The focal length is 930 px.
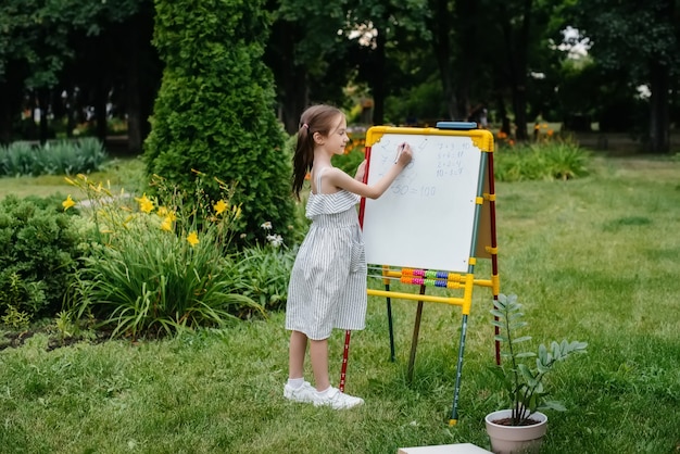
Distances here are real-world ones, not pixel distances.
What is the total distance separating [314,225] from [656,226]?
7.67 metres

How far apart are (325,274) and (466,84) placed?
2754cm

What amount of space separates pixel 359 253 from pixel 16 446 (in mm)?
1971

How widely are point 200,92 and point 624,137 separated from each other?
29879mm

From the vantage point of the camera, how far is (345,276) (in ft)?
16.4

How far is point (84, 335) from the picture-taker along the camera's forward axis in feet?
21.0

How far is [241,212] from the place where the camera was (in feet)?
26.2

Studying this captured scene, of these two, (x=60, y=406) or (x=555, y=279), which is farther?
(x=555, y=279)

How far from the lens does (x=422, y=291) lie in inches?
214

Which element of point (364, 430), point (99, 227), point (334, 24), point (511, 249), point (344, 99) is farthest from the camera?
point (344, 99)

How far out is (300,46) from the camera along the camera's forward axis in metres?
26.2

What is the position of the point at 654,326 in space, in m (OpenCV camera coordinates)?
(2.22, 0.70, 6.59)

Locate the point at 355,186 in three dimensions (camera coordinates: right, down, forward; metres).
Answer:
(0.08, -0.21, 4.89)

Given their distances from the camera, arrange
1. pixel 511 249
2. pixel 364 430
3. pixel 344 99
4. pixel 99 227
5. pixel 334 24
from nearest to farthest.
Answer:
pixel 364 430
pixel 99 227
pixel 511 249
pixel 334 24
pixel 344 99

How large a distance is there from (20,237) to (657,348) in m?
4.51

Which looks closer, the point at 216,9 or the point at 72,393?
the point at 72,393

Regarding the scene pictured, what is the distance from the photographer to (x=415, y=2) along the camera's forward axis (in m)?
25.0

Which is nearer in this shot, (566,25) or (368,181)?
(368,181)

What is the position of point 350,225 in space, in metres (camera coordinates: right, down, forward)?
(0.06, -0.01, 5.04)

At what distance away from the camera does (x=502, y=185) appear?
1730cm

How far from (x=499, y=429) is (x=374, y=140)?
1846 millimetres

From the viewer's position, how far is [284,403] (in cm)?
500

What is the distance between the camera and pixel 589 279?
8273 millimetres
